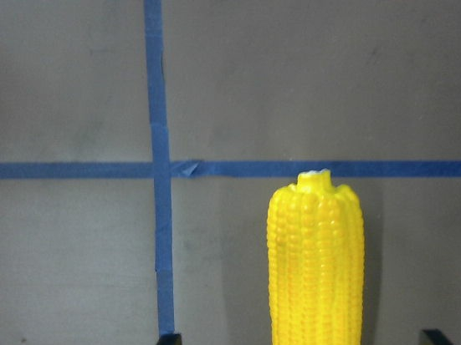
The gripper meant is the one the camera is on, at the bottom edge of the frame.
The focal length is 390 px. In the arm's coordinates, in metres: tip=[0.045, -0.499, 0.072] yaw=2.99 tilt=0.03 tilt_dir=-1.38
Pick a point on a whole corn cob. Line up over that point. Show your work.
Whole corn cob: at (315, 217)
Where the gripper would land: (294, 312)
Gap right in the picture ≈ 0.010 m
Gap up in the picture ≈ 0.047 m
Picture right, in the arm's axes = (cos(yaw), sin(yaw)) = (cos(2.99), sin(2.99)) = (-0.989, 0.151)
Picture up, in the arm's axes = (-sin(yaw), cos(yaw)) = (-0.151, -0.989)
Move = gap right × picture right + gap up × picture up = 0.010 × (-0.989, 0.151) + 0.047 × (-0.151, -0.989) = (-0.017, -0.045) m
Target = tip + move = (0.045, -0.499) + (-0.017, -0.045) = (0.028, -0.544) m
Distance to move = √((-0.017)² + (-0.045)²) = 0.048 m
Lined up before the move (within 0.02 m)? 0.048 ≥ 0.02, so no
